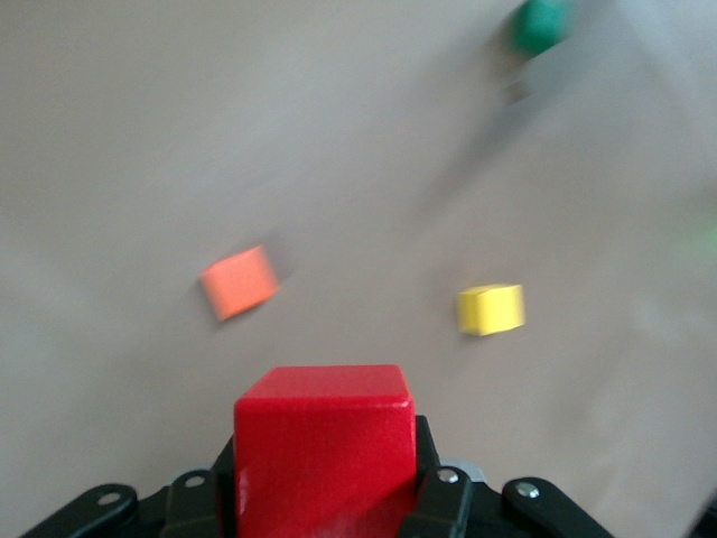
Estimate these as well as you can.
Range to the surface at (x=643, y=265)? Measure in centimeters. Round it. 67
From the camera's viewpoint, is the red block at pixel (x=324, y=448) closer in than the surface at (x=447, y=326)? yes
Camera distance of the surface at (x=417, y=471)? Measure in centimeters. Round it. 12
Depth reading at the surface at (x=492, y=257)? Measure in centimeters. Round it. 57
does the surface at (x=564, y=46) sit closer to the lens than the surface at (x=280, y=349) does no
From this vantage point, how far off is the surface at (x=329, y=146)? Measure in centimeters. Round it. 49
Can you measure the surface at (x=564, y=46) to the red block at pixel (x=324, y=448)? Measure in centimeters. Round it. 69
